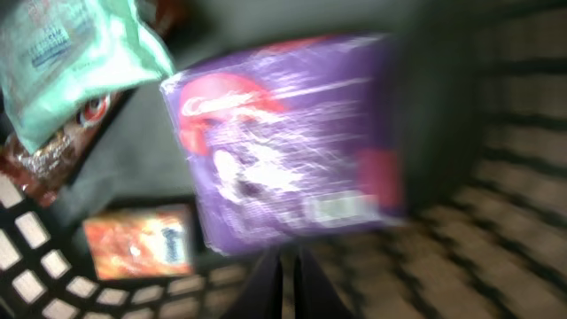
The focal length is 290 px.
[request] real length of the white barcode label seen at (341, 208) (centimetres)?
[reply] 4.1 centimeters
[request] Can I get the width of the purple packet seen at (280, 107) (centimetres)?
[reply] 12.3 centimeters
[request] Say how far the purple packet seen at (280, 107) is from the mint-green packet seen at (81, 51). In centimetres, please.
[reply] 10.7 centimeters
